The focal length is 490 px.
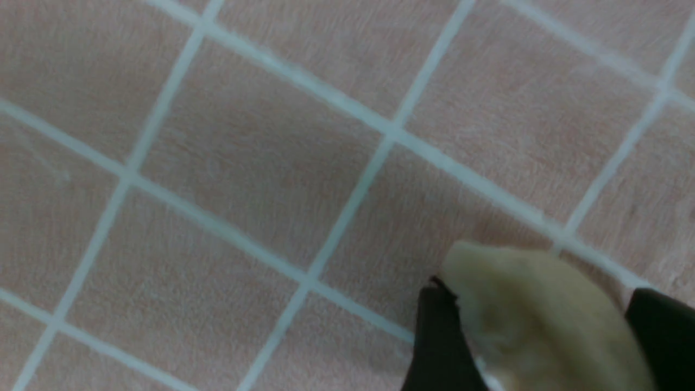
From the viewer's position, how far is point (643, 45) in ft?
0.41

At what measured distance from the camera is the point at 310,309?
128 millimetres

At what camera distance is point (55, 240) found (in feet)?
0.40

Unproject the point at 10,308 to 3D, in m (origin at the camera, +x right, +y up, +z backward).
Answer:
(-0.086, -0.027, -0.125)

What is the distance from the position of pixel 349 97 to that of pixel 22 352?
10.6 cm

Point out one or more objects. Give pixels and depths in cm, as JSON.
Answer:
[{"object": "dumpling", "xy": [543, 320], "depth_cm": 10.2}]

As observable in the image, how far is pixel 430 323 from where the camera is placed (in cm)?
9.7

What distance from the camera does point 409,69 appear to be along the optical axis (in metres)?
0.12

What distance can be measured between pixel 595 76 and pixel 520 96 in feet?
0.06

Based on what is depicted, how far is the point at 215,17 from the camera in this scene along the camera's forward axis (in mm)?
118

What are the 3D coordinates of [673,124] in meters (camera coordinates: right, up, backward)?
(0.083, 0.020, -0.127)

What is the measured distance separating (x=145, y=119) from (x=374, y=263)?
67 mm

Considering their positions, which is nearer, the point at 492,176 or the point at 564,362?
the point at 564,362

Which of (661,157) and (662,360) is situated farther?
(661,157)

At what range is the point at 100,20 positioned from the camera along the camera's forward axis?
4.61 inches

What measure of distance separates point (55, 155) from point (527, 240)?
12.0 centimetres

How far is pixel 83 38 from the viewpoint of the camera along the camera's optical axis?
11.7 centimetres
